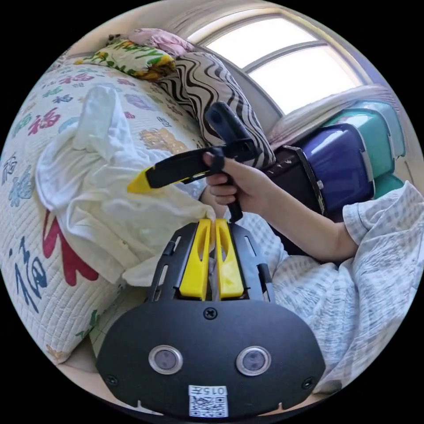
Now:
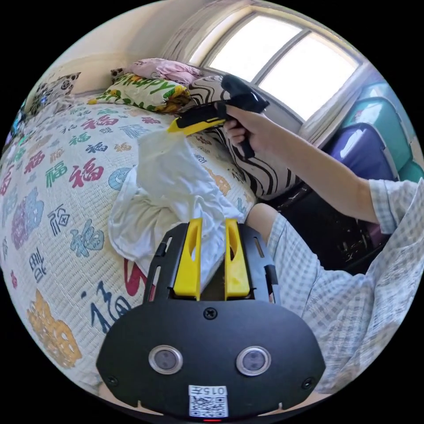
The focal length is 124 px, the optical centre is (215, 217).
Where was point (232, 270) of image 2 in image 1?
moved
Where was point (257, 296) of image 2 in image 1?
on the gripper
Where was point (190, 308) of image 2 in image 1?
on the gripper
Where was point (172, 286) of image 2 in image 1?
on the gripper
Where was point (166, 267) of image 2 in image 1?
on the gripper
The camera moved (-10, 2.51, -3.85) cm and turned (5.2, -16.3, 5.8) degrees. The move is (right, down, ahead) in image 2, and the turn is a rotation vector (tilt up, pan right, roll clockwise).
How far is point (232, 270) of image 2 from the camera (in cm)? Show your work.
Match in image 1: it moved, so can't triangulate
Depth ≈ 7.2 cm
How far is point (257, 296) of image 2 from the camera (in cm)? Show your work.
Match in image 1: it moves with the camera, so can't triangulate
Depth ≈ 5.7 cm
